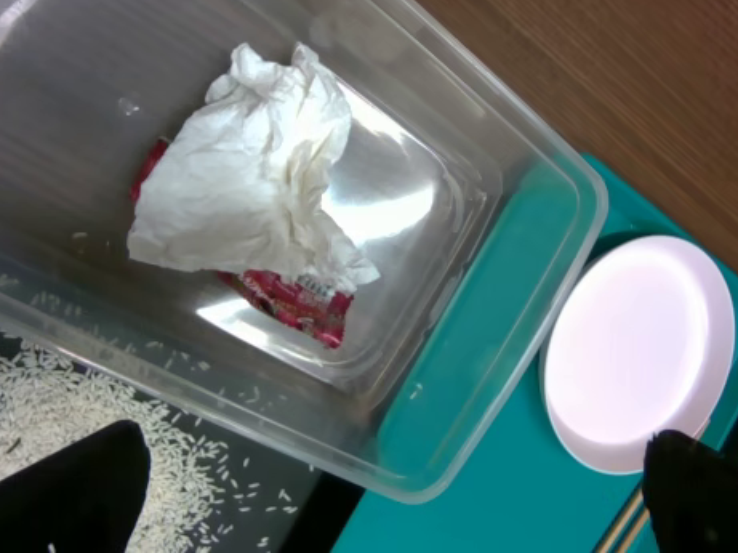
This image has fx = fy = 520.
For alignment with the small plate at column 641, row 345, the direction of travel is right.
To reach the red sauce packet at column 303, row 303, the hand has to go left.
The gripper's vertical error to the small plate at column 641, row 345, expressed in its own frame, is 17 centimetres down.
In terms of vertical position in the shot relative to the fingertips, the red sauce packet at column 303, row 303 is further up.
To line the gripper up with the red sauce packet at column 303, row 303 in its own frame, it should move 5 centimetres to the left and 7 centimetres down.
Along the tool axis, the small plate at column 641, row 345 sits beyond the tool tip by 28 centimetres.
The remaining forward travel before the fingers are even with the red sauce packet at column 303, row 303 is 17 centimetres.
